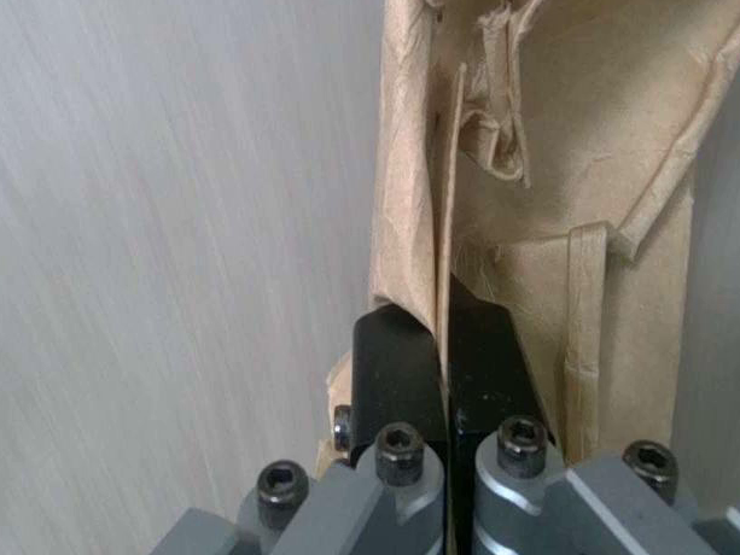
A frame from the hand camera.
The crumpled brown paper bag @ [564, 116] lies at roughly 15 cm from the camera.
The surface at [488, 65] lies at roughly 14 cm from the camera.
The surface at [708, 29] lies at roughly 15 cm from the camera.
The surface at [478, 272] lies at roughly 16 cm from the camera.
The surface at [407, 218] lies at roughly 14 cm from the camera.
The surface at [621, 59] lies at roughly 15 cm from the camera.
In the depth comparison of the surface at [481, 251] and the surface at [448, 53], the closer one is the surface at [448, 53].
